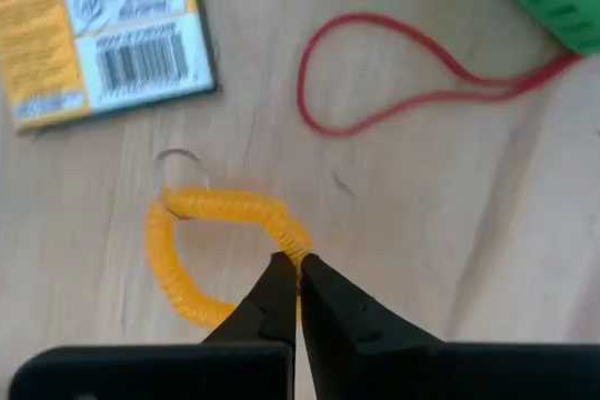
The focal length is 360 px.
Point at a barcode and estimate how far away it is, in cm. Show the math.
Pixel: (145, 62)
Opposite edges: (101, 72), (185, 56)
Span in pixels = √((185 - 101)² + (72 - 56)²) = 86 px
Actual span ≈ 2.8 cm
Distance from the camera = focal length × actual span / span in pixels = 360 × 2.8 / 86 = 11.7 cm
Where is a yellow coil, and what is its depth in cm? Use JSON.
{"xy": [191, 203], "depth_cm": 12.9}
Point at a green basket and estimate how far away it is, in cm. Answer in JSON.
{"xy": [579, 20], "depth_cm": 10.7}
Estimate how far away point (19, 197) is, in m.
0.140
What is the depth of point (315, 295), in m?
0.080
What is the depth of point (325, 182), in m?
0.135
